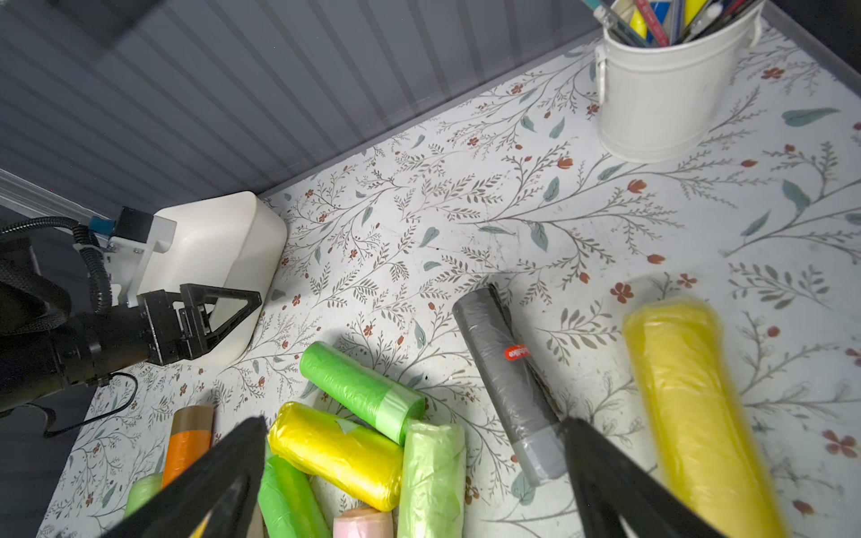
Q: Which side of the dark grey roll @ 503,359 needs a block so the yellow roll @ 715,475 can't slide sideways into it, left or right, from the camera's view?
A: Right
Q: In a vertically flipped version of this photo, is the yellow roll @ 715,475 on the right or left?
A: Right
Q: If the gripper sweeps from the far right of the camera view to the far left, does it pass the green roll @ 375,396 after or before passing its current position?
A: After
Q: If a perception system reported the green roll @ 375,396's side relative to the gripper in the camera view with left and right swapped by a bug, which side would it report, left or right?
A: Right
